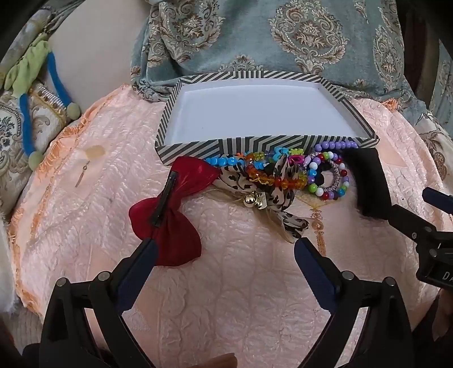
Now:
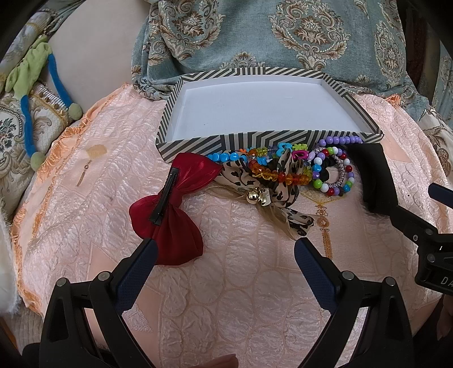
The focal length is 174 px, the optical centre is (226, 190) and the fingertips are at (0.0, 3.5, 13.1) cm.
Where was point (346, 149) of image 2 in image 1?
[341, 154]
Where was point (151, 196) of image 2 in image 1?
[150, 199]
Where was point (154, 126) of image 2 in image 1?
[152, 128]
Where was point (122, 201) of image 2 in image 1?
[122, 203]
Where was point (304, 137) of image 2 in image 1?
[300, 142]
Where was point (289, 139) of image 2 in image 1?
[286, 144]
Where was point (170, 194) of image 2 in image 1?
[170, 197]
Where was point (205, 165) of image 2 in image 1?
[203, 169]
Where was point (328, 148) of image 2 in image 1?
[323, 152]
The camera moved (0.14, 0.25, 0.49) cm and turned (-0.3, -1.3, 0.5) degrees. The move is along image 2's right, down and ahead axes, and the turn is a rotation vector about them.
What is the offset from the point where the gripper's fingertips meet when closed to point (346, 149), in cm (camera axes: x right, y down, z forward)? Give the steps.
Same point in image 1: (341, 154)
Lens distortion: too large to triangulate
Depth: about 19.9 cm
Right of the camera: about 16.9 cm
Down from the camera: about -5.7 cm
From the fingertips = (right, down, depth) - fingertips = (16.9, -5.7, 19.9) - (0.0, 3.5, 13.1) = (16.9, -9.2, 6.8) cm
Would the fingertips close on that exact spot? no
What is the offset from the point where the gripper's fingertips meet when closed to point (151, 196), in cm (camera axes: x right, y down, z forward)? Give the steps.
Same point in image 1: (150, 199)
Lens distortion: small
Corrected for the turn = (150, 199) rotated by (0.3, 1.3, -0.5) degrees = (155, 199)
Parallax in x = 155 - 151 = 4 px, too small to triangulate
Depth: about 15.5 cm
Right of the camera: about -7.2 cm
Down from the camera: about 0.6 cm
From the fingertips = (right, down, depth) - fingertips = (-7.2, 0.6, 15.5) - (0.0, 3.5, 13.1) = (-7.2, -2.9, 2.4) cm
Would the fingertips close on that exact spot? no
